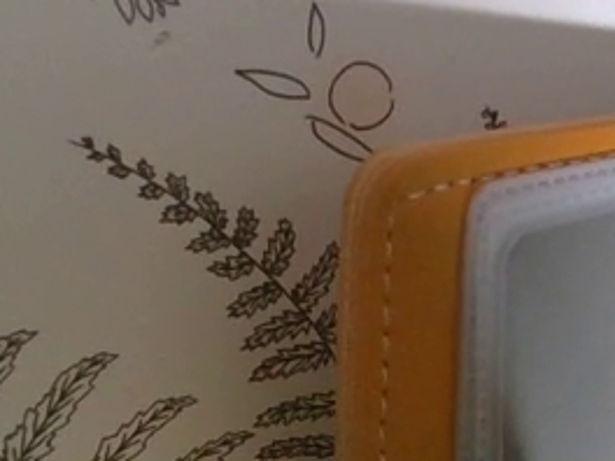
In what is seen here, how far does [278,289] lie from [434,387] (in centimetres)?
2.2

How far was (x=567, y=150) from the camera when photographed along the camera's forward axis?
8.8cm

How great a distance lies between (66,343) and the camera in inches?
3.59

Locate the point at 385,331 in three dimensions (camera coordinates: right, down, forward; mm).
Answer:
(7, 9, 81)

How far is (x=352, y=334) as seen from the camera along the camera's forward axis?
0.083m

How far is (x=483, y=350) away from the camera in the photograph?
8.5 cm

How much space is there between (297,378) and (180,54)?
3.7 cm

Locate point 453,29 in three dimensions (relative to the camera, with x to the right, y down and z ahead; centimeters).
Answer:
(1.6, -2.2, 9.7)

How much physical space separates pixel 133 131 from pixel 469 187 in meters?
0.032

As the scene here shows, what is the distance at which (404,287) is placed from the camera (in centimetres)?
8.1

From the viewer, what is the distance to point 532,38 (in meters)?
0.101

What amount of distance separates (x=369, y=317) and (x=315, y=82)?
0.086 feet

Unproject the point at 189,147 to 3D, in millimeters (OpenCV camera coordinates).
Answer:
(-11, -8, 90)

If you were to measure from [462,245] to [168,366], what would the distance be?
0.034 metres

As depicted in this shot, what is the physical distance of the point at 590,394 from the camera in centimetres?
9.5

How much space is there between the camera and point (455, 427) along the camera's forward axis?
0.282 ft

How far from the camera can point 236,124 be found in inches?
3.60

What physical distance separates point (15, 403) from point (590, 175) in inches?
2.37
